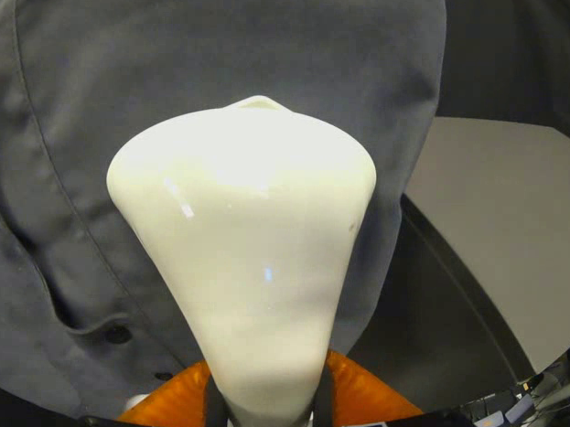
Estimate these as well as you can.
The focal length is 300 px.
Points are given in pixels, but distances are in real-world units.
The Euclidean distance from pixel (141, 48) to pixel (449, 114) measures 109.8 centimetres.
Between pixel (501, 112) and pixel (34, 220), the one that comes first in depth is pixel (34, 220).
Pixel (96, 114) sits 9.3 centimetres from the camera.
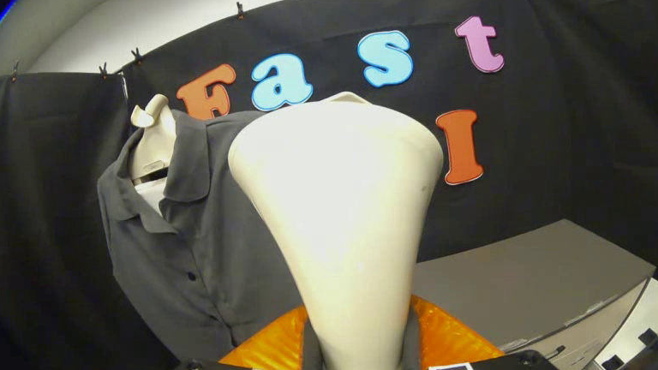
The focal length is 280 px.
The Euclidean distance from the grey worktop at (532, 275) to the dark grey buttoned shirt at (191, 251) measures 58.1 centimetres.
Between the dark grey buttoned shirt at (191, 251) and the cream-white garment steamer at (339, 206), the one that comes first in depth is the cream-white garment steamer.
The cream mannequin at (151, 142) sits 37.0 centimetres from the camera.
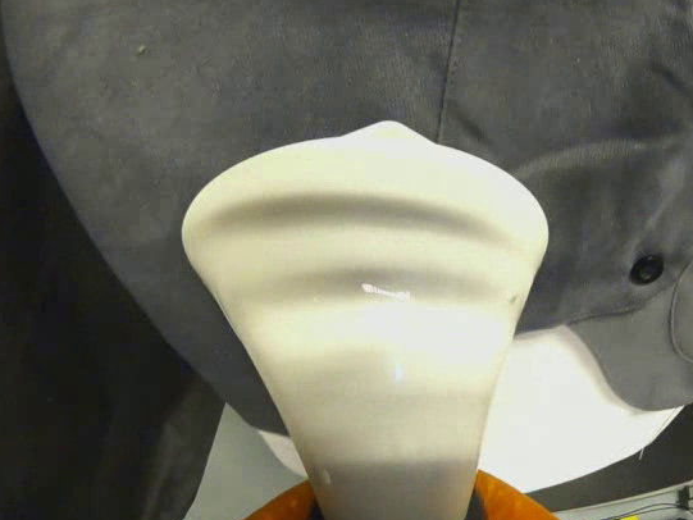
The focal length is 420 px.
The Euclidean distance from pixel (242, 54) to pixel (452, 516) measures 14.2 centimetres.
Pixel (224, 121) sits 9.6 centimetres from the camera.
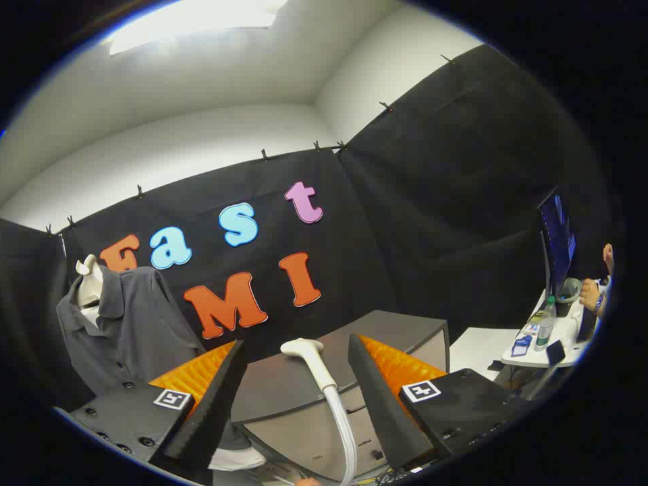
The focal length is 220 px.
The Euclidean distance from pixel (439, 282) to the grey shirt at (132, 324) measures 129.8 centimetres.
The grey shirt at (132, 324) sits 31.6 centimetres from the camera.
